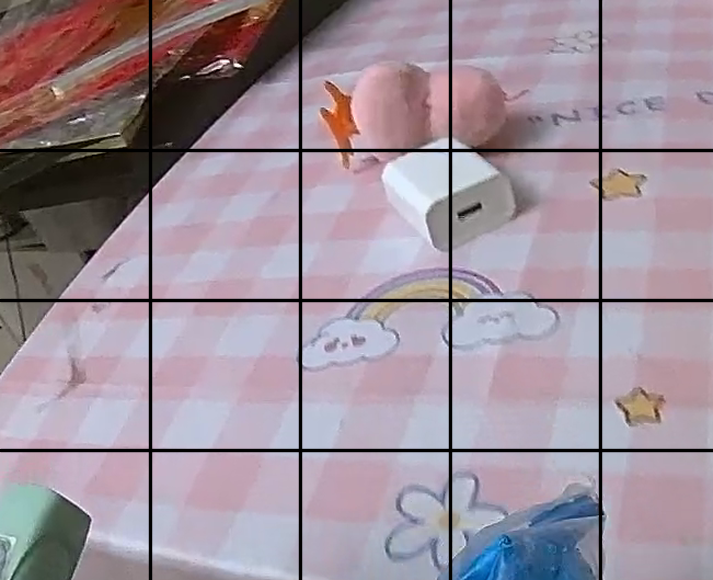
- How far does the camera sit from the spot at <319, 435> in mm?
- About 307 mm
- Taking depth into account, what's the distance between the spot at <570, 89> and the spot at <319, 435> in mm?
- About 281 mm
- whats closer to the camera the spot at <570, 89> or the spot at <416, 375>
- The spot at <416, 375>
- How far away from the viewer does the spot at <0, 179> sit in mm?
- About 614 mm
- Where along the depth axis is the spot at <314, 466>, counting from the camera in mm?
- About 295 mm
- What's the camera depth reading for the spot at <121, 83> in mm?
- About 558 mm
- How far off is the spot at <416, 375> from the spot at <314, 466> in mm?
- About 54 mm
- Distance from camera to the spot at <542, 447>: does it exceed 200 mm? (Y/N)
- Y
